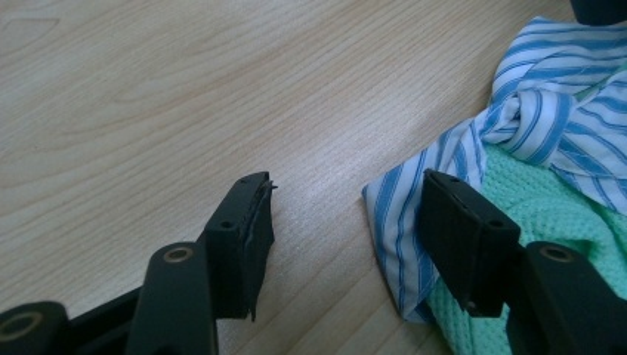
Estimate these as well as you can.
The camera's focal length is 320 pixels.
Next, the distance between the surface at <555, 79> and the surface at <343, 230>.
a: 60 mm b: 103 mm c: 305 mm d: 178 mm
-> b
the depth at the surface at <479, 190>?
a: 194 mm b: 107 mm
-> b
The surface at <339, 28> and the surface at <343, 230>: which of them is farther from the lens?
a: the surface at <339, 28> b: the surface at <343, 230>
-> a
